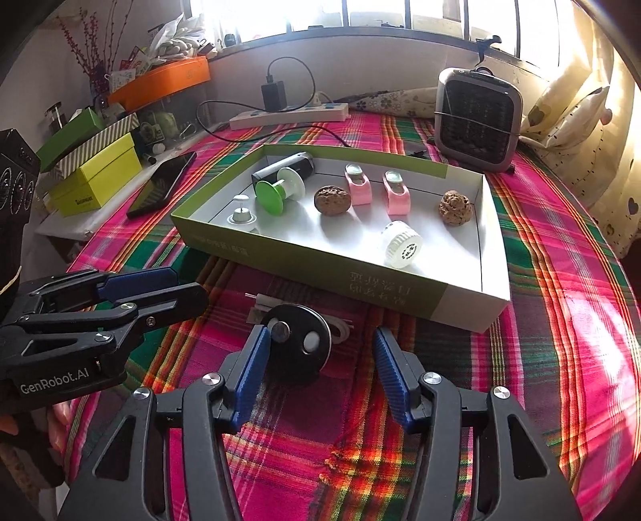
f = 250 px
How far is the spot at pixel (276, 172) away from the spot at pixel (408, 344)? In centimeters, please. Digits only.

18.5

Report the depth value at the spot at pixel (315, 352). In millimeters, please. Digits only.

108

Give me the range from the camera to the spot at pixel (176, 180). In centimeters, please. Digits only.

28.9

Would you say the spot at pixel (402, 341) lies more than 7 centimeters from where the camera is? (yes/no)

Yes.

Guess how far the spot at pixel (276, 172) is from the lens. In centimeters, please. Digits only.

21.8

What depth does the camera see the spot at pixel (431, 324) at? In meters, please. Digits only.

0.133

